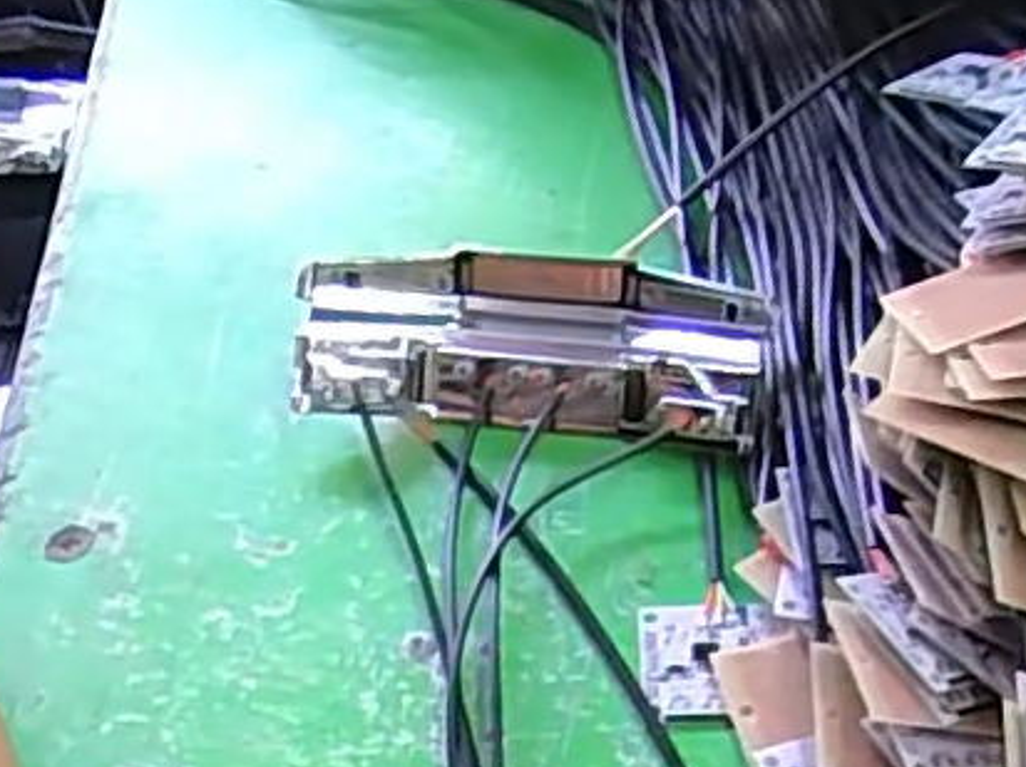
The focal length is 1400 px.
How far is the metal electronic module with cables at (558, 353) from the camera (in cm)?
29.9
